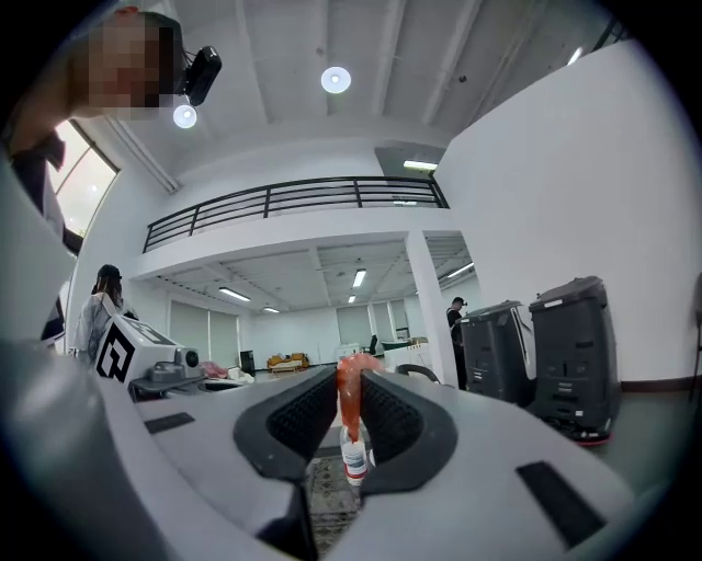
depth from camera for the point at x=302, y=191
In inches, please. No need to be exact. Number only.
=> 91
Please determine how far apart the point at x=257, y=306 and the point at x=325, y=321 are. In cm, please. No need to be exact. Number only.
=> 253
